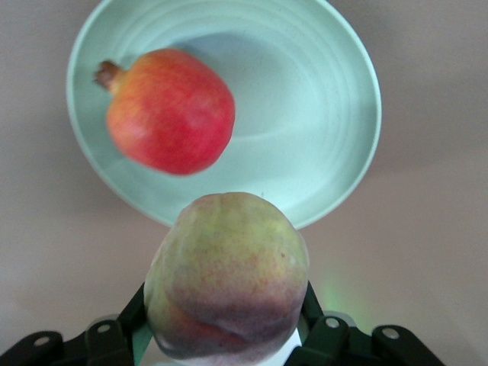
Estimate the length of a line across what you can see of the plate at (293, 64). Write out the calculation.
Actual span ~ 22.2 cm
Edge pixels: (69, 114), (380, 114)
Span in pixels = 380 - 69 = 311 px
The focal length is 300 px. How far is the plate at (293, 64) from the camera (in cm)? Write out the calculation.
Distance = focal length * actual span / span in pixels = 300 * 22.2 / 311 = 21.4 cm
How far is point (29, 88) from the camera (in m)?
0.233
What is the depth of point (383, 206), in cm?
28.6
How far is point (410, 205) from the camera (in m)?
0.282
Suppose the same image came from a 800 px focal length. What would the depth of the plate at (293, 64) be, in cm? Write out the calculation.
Distance = focal length * actual span / span in pixels = 800 * 22.2 / 311 = 57.1 cm
